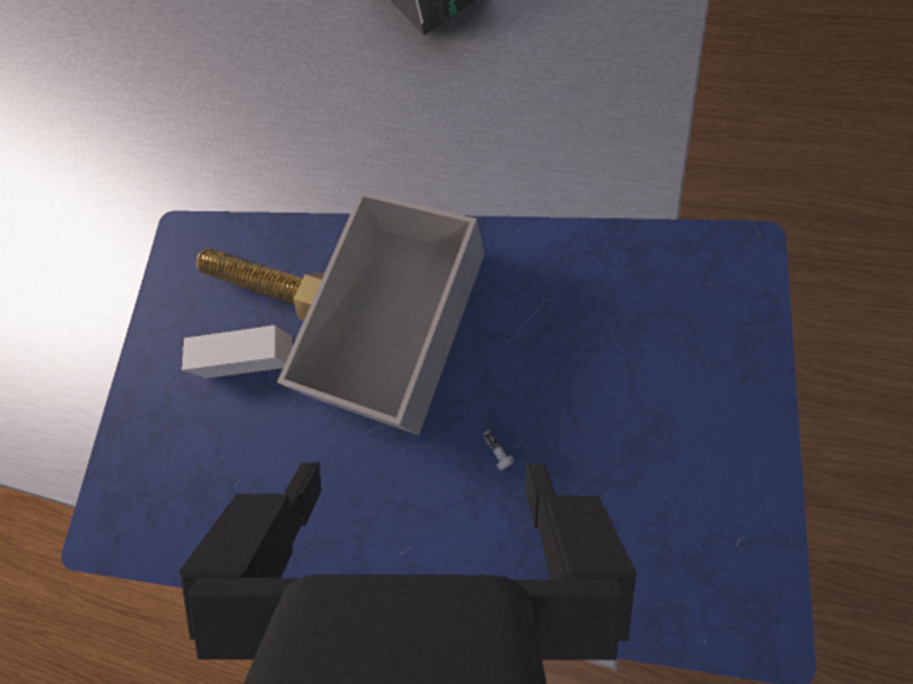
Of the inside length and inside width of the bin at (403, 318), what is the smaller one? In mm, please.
74

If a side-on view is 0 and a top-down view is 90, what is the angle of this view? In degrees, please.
71

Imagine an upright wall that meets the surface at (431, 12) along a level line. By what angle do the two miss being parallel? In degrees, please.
0

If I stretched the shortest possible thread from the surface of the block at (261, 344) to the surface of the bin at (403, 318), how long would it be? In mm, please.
23

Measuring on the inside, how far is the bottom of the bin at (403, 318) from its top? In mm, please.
46

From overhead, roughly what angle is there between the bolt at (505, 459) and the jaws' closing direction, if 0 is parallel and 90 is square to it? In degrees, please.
58

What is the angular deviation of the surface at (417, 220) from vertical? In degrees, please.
0

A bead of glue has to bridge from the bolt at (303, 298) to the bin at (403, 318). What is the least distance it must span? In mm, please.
4

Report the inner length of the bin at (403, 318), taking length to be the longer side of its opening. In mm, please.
127

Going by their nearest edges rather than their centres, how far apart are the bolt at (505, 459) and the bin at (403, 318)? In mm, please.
40

